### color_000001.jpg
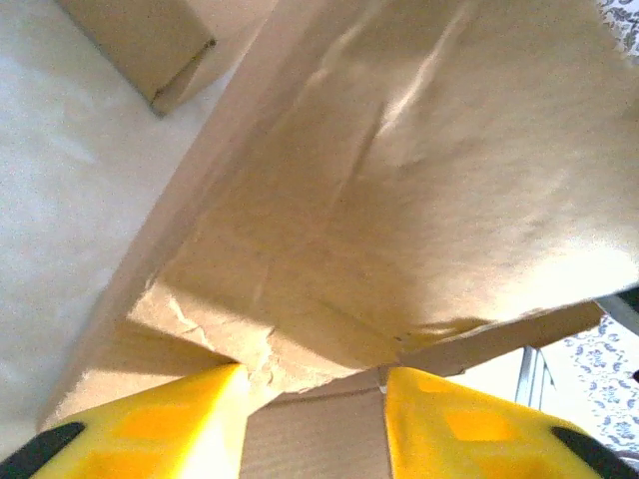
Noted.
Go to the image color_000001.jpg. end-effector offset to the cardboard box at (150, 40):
Left: 6.9 cm, then up: 7.7 cm, then forward: 11.3 cm
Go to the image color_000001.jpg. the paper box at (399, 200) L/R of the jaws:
Right
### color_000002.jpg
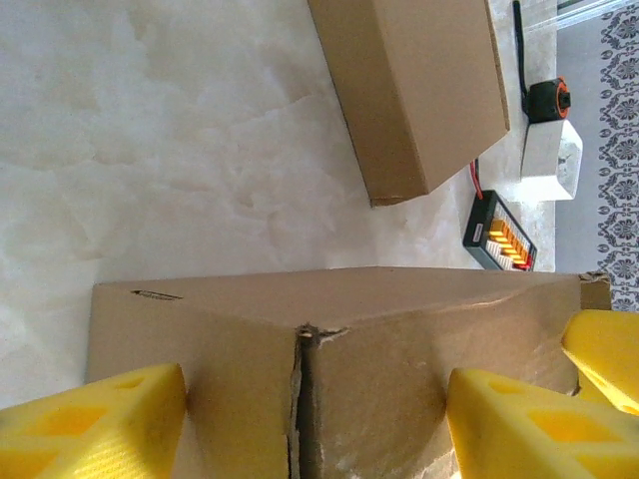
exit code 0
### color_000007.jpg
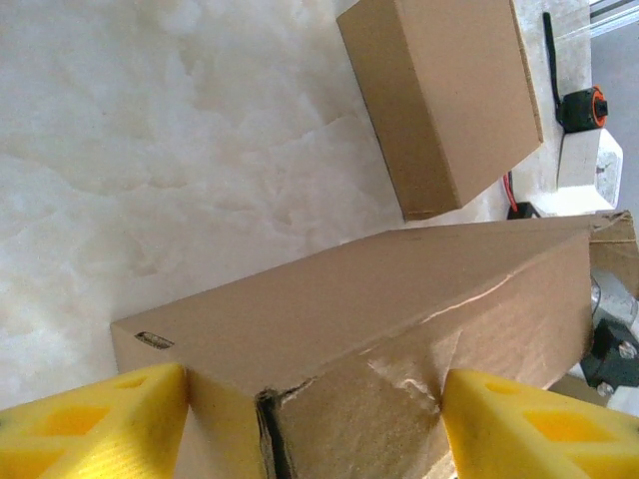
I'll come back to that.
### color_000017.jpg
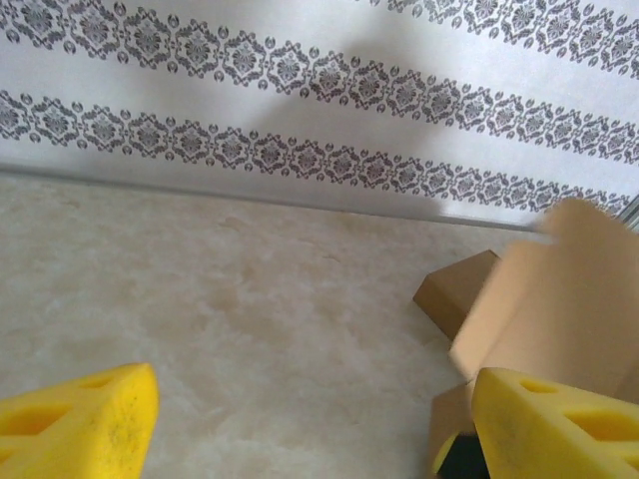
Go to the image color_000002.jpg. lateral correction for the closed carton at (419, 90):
Right
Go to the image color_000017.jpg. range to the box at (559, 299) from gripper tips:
34.4 cm
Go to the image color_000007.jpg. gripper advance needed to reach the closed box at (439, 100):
20.6 cm
